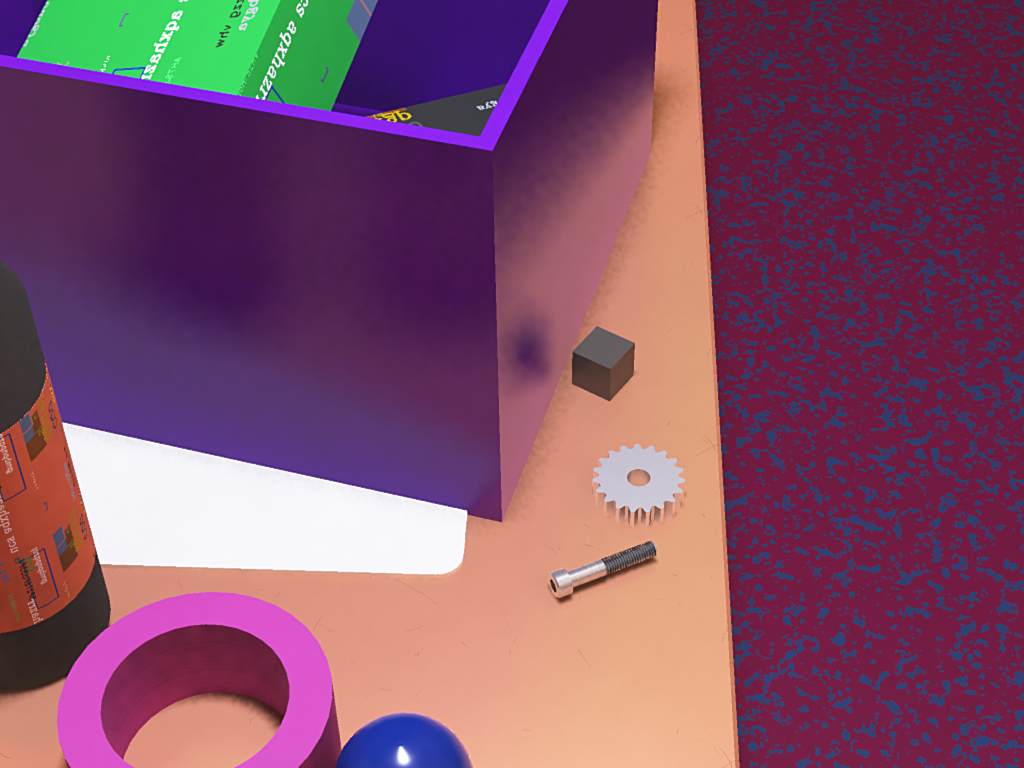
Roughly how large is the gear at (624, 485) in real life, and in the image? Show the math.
Actual size ≈ 4.4 cm
Edge pixels: (592, 485), (684, 485)
Apparent size = 684 - 592 = 92 px
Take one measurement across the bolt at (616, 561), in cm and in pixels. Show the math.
Actual size ≈ 5.4 cm
Edge pixels: (550, 586), (655, 547)
Apparent size = √((655 - 550)² + (586 - 547)²) = 112 px
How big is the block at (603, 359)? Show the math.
Actual size ≈ 3.1 cm
Edge pixels: (589, 391), (615, 335)
Apparent size = √((615 - 589)² + (391 - 335)²) = 62 px
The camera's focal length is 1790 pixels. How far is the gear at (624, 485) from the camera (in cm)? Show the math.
Depth = focal length × actual size / apparent size = 1790 × 4.4 / 92 = 85.6 cm
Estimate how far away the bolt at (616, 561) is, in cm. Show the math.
Depth = focal length × actual size / apparent size = 1790 × 5.4 / 112 = 86.3 cm
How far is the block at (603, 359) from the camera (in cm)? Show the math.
Depth = focal length × actual size / apparent size = 1790 × 3.1 / 62 = 89.5 cm
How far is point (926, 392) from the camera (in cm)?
197.6
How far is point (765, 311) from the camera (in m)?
2.07
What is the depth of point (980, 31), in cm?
247.8
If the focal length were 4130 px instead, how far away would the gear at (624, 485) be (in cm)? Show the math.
Depth = focal length × actual size / apparent size = 4130 × 4.4 / 92 = 197.5 cm
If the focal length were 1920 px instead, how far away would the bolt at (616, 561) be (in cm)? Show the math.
Depth = focal length × actual size / apparent size = 1920 × 5.4 / 112 = 92.6 cm
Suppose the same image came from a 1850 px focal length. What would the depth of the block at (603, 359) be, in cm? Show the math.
Depth = focal length × actual size / apparent size = 1850 × 3.1 / 62 = 92.5 cm
